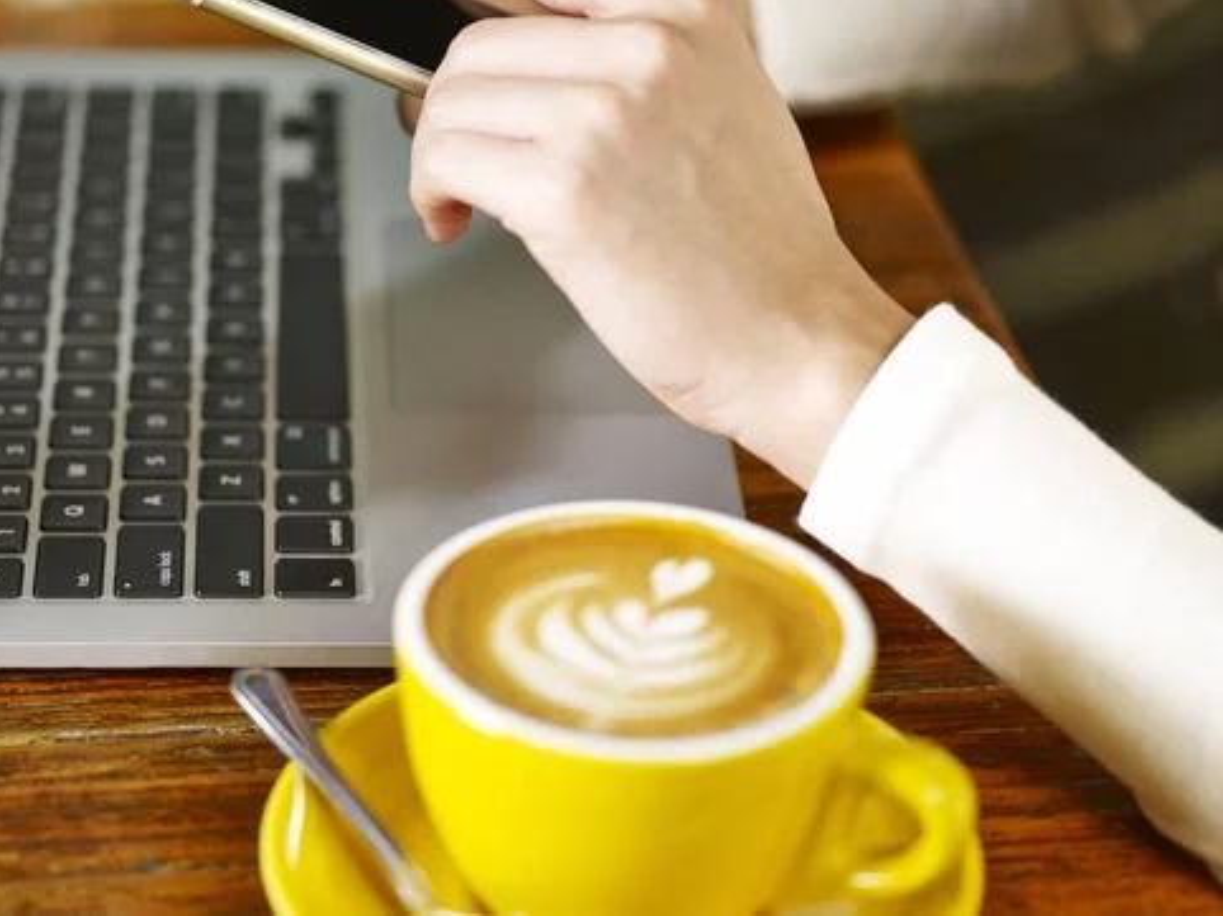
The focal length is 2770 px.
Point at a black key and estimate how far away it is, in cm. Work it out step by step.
Location: (310, 341)
Endpoints: (310, 260), (313, 419)
Size in the image = sqrt((313 - 310)**2 + (419 - 260)**2) = 159 px
Real size ~ 7.1 cm
Depth = focal length * real size / size in the image = 2770 * 7.1 / 159 = 123.7 cm
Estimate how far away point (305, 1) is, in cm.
112.0
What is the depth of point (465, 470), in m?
1.146
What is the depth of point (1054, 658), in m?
1.001
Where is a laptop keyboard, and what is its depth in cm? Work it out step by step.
Location: (135, 356)
Endpoints: (115, 595), (161, 92)
Size in the image = sqrt((161 - 115)**2 + (595 - 92)**2) = 505 px
Real size ~ 21.8 cm
Depth = focal length * real size / size in the image = 2770 * 21.8 / 505 = 119.6 cm
